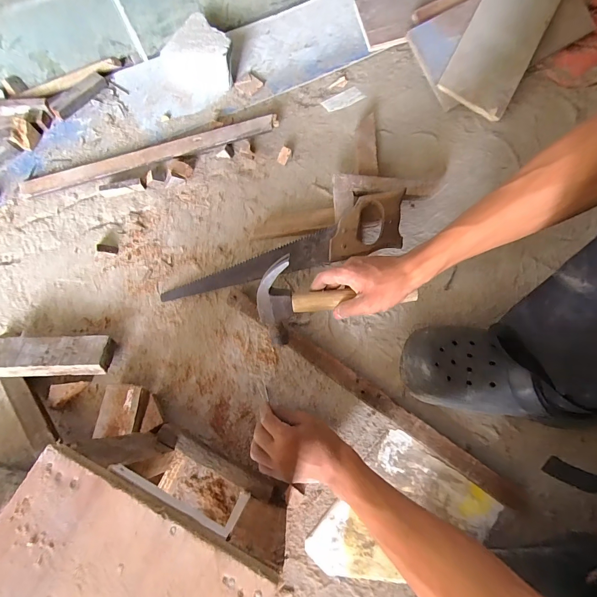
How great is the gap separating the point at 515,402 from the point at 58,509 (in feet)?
1.631

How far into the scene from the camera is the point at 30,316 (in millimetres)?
541

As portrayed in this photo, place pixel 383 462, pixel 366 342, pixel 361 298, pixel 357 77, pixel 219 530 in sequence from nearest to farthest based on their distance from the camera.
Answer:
pixel 219 530 < pixel 361 298 < pixel 383 462 < pixel 366 342 < pixel 357 77

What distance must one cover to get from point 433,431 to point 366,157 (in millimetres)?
472

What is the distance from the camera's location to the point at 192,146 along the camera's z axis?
621 mm

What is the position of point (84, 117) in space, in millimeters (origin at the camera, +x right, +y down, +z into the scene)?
(-438, -371, 665)

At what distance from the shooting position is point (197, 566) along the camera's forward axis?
0.816 ft

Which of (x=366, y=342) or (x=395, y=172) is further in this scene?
(x=395, y=172)

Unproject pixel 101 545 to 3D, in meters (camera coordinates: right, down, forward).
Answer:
(-0.155, 0.194, 0.255)

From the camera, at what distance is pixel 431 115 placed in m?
0.665

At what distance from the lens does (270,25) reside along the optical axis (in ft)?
2.444

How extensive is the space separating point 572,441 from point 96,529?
0.592 metres

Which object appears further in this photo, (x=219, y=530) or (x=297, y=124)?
(x=297, y=124)

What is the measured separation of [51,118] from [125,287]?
40.9 cm

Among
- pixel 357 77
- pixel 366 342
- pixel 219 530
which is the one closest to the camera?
pixel 219 530

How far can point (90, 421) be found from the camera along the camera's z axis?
0.485m

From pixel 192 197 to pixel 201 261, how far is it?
0.442ft

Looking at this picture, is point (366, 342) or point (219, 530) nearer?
point (219, 530)

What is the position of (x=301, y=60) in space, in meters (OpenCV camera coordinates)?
(0.006, -0.523, 0.711)

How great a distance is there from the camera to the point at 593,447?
1.504 ft

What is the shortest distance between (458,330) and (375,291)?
0.167 metres

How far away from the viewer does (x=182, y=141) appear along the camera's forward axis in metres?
0.620

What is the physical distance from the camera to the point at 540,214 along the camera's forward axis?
33.3 centimetres
